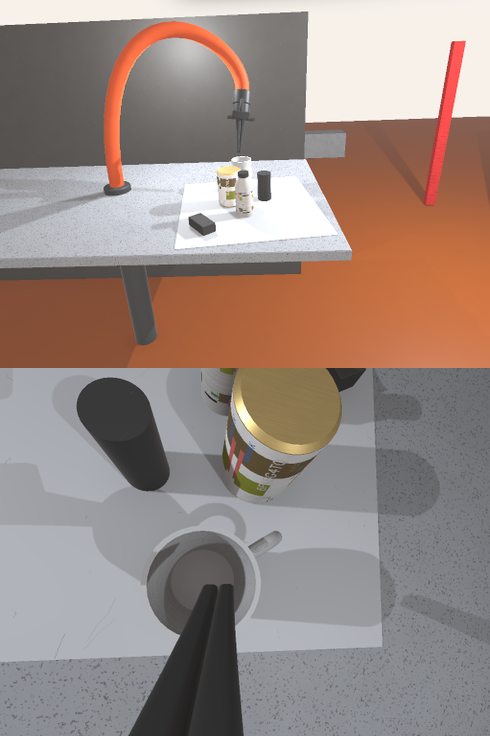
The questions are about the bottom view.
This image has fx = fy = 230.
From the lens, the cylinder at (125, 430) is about 0.147 m away.
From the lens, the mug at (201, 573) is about 0.228 m away.
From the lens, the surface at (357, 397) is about 0.287 m away.
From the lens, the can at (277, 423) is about 0.141 m away.
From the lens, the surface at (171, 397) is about 0.244 m away.
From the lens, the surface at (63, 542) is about 0.214 m away.
